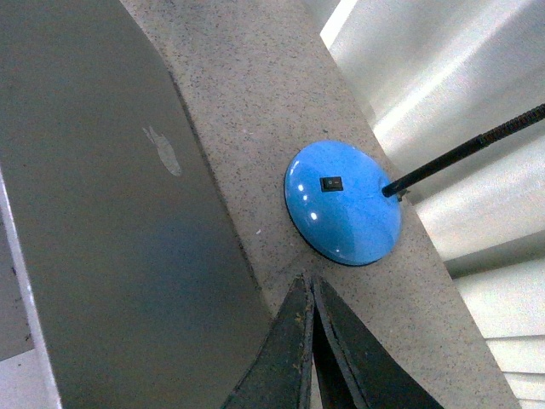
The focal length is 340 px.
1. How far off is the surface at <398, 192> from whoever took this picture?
36.9 cm
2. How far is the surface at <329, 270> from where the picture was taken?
32.4 cm
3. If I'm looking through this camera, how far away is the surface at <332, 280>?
32.1 cm
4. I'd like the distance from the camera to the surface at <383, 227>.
34.8 cm
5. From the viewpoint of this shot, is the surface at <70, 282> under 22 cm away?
yes
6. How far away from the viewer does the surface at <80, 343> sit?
8.5 cm
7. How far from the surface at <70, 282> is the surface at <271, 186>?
25.5 cm
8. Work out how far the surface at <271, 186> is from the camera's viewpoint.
33.6 cm
